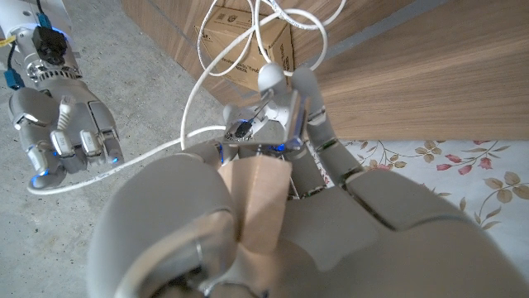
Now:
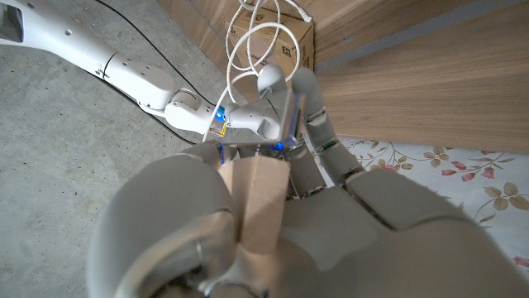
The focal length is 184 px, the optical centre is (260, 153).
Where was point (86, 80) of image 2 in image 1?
hidden
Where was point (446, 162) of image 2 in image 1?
[440, 156]
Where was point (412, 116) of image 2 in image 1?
[400, 111]
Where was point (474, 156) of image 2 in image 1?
[467, 147]
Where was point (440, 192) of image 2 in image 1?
[439, 188]
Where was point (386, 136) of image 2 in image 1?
[375, 135]
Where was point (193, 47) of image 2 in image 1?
[168, 60]
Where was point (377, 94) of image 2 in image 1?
[362, 91]
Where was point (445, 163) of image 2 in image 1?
[439, 157]
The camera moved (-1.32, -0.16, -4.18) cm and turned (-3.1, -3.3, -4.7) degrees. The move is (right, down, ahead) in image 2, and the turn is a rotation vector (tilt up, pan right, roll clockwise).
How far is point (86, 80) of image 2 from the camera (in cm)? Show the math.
In image 1: hidden, so can't triangulate
Depth ≈ 67.7 cm
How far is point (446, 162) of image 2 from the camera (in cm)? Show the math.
In image 1: (440, 156)
Lens distortion: small
With the camera's turn undone = (440, 156) rotated by (3.1, 3.3, 4.7) degrees = (461, 162)
Shift in x = 461 - 446 = 15 px
Pixels from centre = 461 - 260 = 201 px
Depth = (focal length × move right - pixels from centre × move ahead) / shift = (184 × (-1.32) - 201 × (-4.18)) / 15 = (-242.88 - (-840.18)) / 15 = 597.3 / 15 = 39.8 cm
